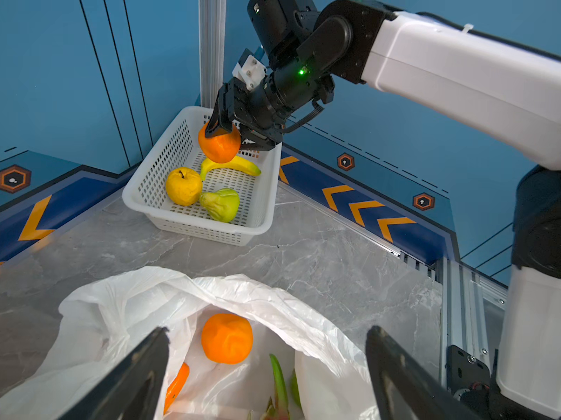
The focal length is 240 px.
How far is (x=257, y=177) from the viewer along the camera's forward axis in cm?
63.4

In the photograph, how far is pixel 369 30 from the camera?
0.694ft

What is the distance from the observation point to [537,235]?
0.661ft

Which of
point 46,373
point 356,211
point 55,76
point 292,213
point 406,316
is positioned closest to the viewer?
point 46,373

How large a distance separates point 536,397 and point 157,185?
62.6 cm

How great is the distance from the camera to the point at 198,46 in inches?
22.24

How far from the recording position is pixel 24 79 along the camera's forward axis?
313 mm

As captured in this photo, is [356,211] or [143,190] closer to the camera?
[143,190]

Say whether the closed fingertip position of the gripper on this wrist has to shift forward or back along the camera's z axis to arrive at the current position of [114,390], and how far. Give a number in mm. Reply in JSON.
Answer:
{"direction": "back", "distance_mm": 37}

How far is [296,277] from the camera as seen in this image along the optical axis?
488 millimetres

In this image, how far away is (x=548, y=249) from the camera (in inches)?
7.93

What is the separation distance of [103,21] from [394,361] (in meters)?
0.549

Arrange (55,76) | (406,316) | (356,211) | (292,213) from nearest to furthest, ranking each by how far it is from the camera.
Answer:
(55,76)
(406,316)
(292,213)
(356,211)

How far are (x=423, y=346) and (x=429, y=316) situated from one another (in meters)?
0.068

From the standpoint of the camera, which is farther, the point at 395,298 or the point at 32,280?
the point at 395,298

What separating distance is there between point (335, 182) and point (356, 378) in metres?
0.459

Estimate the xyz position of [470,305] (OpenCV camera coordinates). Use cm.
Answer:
(41.9, 19.7, 54.9)

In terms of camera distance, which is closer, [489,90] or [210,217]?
[489,90]

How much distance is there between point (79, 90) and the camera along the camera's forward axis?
38.0 cm

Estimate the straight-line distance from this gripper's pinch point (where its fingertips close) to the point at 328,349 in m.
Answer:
0.217

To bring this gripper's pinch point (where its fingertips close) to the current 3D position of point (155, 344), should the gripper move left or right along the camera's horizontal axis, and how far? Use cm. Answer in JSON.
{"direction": "left", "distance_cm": 3.8}

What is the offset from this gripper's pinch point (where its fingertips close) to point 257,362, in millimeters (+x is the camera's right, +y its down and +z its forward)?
(-31, 177, 281)

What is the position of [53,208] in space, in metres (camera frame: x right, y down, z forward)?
(-0.437, -0.003, 0.431)

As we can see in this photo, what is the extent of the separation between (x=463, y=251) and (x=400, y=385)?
2.138 feet

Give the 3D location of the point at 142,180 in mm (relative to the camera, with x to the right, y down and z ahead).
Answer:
(-261, -52, 430)

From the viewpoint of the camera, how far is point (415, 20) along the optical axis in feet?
0.653

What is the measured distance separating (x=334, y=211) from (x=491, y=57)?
0.535 metres
